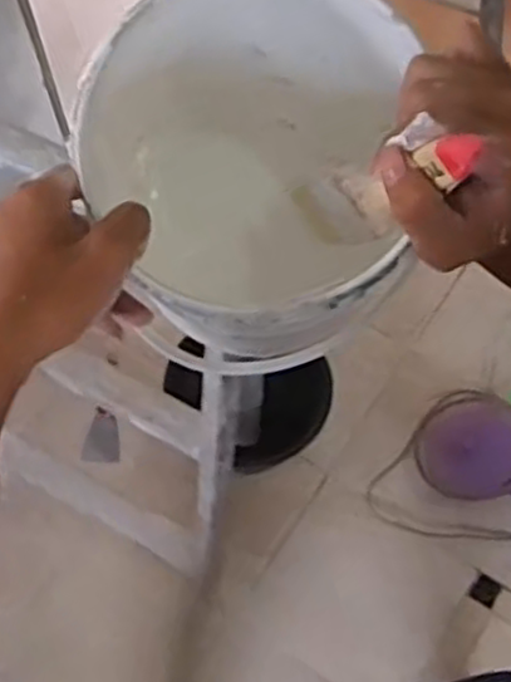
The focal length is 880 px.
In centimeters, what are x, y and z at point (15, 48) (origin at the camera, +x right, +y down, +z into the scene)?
(-32.4, -39.6, 115.4)

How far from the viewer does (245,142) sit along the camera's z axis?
59.5cm

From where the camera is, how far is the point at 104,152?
1.554ft

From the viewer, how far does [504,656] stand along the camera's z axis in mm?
1404

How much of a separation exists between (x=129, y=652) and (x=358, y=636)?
1.187 ft

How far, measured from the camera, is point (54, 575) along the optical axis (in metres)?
1.447

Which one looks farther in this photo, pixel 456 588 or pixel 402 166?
pixel 456 588

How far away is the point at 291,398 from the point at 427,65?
42.85 inches

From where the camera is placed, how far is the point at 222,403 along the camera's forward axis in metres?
1.019

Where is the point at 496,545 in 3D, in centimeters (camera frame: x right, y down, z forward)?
(38.5, 32.6, 145.2)

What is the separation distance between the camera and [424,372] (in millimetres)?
1652

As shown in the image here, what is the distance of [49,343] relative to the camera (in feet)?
1.220

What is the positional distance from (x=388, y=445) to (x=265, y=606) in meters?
0.332

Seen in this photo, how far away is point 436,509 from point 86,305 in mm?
1197

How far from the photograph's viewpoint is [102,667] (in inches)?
55.29

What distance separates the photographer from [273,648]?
141.2 centimetres

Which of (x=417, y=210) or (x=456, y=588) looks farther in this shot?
(x=456, y=588)

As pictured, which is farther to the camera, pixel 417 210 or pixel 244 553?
pixel 244 553

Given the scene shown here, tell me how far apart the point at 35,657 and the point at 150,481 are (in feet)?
1.110

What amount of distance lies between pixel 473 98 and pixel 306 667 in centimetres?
119.0

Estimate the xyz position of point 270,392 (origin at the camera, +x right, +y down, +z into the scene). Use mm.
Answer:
(23, 83, 1455)
